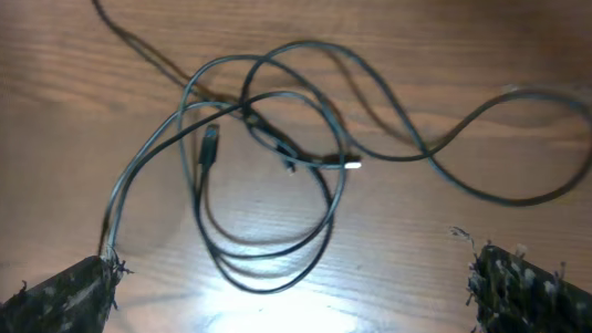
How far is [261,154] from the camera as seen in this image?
1.163 ft

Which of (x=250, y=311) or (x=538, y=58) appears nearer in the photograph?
(x=538, y=58)

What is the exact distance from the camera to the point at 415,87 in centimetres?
33.0

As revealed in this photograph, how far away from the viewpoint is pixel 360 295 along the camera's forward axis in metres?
0.345

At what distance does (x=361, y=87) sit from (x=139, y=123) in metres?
0.231

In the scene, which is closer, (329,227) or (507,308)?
(507,308)

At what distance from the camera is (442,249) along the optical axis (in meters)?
0.332

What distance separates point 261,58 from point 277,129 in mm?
73

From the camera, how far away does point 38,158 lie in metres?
0.395

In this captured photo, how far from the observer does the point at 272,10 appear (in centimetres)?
34.8

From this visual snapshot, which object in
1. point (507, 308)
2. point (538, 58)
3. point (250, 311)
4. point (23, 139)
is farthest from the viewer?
point (23, 139)

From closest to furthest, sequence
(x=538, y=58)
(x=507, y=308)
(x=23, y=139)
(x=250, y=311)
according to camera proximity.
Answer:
(x=507, y=308)
(x=538, y=58)
(x=250, y=311)
(x=23, y=139)

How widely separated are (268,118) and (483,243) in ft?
0.746

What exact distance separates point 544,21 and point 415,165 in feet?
0.540

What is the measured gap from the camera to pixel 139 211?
14.84 inches

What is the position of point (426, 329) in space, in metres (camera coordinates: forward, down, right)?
(0.336, 0.149, 0.120)

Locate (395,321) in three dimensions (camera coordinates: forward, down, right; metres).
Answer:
(0.341, 0.144, 0.093)

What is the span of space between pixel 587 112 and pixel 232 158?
12.45 inches

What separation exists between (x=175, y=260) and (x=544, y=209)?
35.2 cm

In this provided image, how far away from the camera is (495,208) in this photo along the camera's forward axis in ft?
1.061

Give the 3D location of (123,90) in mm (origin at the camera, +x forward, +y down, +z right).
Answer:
(375, -82, -185)

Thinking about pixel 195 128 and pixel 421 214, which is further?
pixel 195 128

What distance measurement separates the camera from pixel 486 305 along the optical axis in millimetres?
91
